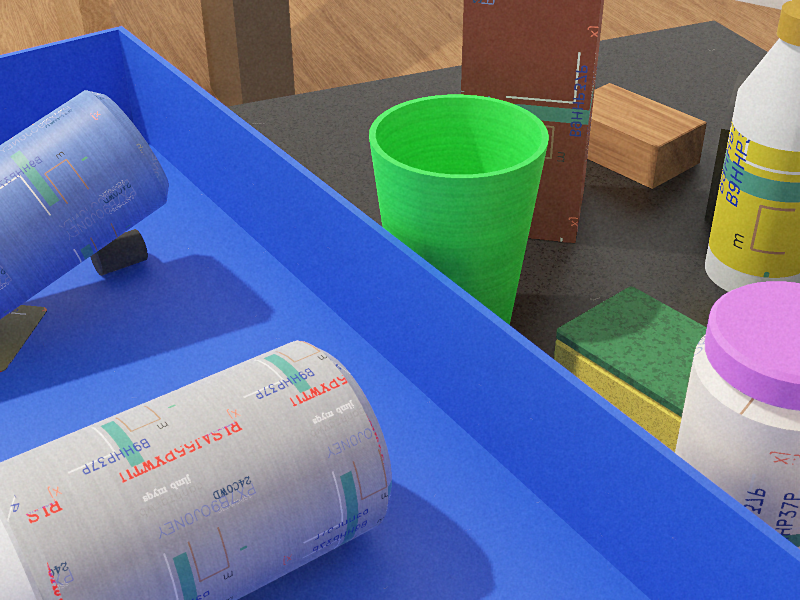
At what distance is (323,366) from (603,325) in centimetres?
16.3

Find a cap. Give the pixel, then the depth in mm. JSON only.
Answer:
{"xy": [120, 253], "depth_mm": 602}

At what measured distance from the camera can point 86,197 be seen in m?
0.53

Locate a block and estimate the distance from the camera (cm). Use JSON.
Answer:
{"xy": [642, 137], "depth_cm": 67.9}

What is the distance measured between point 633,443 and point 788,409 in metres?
0.06

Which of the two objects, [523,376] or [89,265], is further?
[89,265]

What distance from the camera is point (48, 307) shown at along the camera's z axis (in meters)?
0.58

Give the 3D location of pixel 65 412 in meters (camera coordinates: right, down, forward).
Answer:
(-0.157, 0.053, 0.517)

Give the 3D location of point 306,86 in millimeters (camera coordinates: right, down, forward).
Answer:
(-193, -441, 2270)

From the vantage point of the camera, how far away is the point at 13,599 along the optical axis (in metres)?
0.35

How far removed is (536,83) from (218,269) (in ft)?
0.66

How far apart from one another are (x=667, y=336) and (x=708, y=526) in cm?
14.5

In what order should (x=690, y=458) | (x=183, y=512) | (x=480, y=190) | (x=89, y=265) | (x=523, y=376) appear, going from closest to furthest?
(x=183, y=512)
(x=690, y=458)
(x=523, y=376)
(x=480, y=190)
(x=89, y=265)

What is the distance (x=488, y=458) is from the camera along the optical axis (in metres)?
0.49

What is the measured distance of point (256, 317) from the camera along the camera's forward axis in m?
0.58

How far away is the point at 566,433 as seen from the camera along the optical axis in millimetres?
436

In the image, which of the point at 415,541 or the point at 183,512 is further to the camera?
the point at 415,541

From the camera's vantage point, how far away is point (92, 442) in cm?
38.3

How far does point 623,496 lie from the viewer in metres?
0.42
